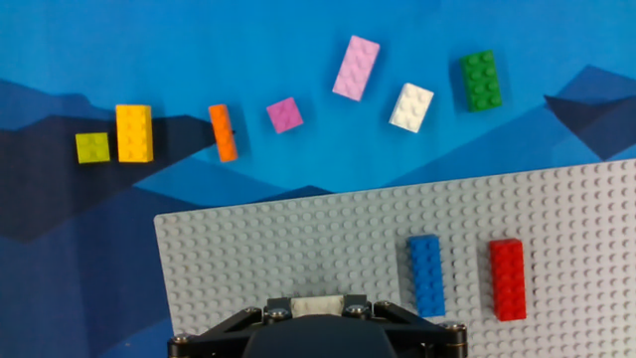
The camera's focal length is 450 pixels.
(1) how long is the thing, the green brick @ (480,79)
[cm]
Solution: 3.1 cm
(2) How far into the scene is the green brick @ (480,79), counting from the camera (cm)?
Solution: 25.3 cm
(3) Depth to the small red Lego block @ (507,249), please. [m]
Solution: 0.264 m
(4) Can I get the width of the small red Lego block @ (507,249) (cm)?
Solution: 1.7 cm
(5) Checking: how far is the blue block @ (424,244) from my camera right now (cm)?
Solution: 26.3 cm
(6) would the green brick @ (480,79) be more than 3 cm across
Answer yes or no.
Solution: No
